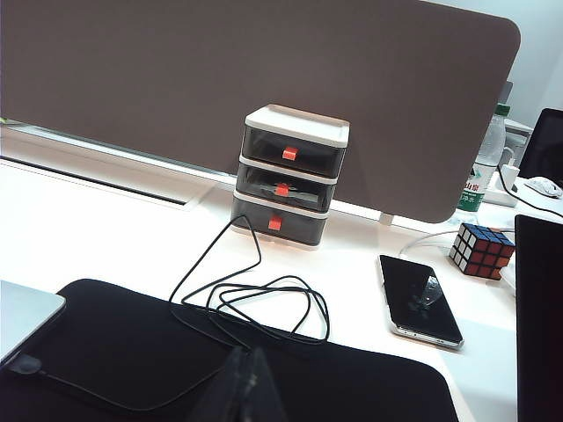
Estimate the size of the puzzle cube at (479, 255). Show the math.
True size ~ 7.6 cm
Edge pixels: (472, 275), (491, 228)
Size in pixels = sqrt((491 - 472)**2 + (275 - 228)**2) = 51 px
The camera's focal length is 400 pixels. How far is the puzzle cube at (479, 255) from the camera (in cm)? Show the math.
Distance from the camera = focal length * true size / size in pixels = 400 * 7.6 / 51 = 59.6 cm
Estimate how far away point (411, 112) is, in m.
0.61
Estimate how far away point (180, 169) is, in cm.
73.5
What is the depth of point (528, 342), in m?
0.30
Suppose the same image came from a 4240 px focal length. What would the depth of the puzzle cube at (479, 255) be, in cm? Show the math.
Distance from the camera = focal length * true size / size in pixels = 4240 * 7.6 / 51 = 631.8 cm
